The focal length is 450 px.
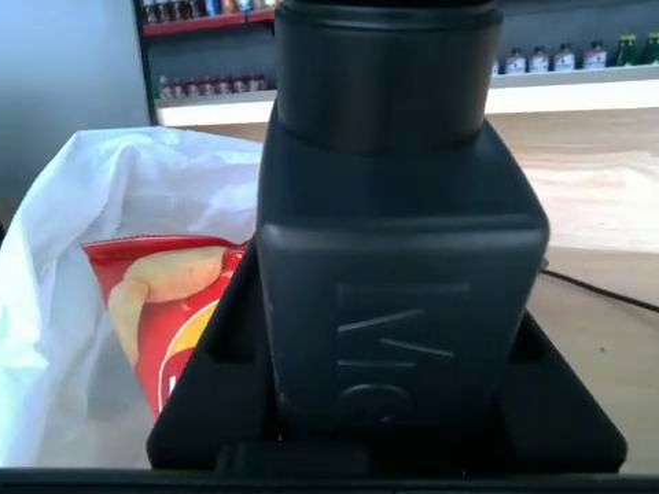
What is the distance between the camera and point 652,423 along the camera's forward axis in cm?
26.0

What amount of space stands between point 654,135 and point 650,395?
249 millimetres

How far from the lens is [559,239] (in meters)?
0.471

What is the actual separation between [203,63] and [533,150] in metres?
2.109

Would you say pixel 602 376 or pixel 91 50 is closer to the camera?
pixel 602 376

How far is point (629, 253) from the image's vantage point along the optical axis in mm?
445

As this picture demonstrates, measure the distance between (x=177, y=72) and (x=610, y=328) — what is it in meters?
2.362

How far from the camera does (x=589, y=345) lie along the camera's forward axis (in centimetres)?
33.1

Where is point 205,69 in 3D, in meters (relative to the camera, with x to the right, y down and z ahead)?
(-0.621, -0.888, 2.218)

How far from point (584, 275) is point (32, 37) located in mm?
553

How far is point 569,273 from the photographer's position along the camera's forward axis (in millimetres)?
424

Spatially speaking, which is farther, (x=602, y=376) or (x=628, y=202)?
(x=628, y=202)

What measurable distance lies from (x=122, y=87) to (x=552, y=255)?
452 mm

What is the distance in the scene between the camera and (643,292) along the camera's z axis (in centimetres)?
38.1

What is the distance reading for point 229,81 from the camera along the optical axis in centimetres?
216.0

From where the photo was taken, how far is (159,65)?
7.478 feet

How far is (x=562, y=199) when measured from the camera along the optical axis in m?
0.454

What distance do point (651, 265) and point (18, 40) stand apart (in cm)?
62.2

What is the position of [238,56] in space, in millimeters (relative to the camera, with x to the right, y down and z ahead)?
(-441, -917, 2145)

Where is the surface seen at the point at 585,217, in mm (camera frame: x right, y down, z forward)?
(259, -30, 453)

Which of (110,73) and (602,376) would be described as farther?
(110,73)
